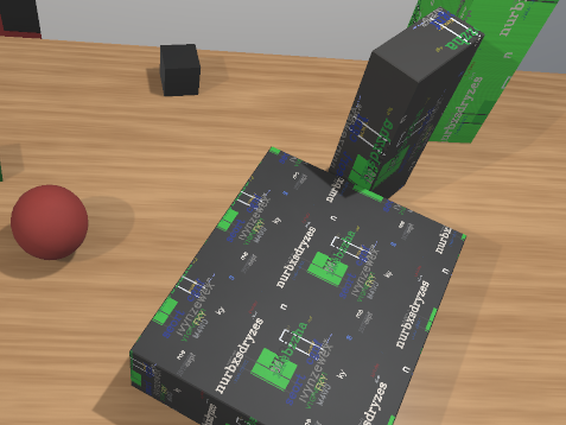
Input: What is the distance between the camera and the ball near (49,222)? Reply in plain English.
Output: Depth: 432mm.
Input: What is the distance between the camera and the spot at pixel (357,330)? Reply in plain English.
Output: Depth: 417mm.
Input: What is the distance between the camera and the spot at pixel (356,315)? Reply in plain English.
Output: Depth: 424mm.
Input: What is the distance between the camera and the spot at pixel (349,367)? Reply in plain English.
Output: Depth: 400mm.
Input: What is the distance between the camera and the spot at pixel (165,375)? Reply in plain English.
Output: Depth: 380mm.
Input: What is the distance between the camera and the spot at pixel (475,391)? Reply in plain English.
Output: Depth: 471mm.
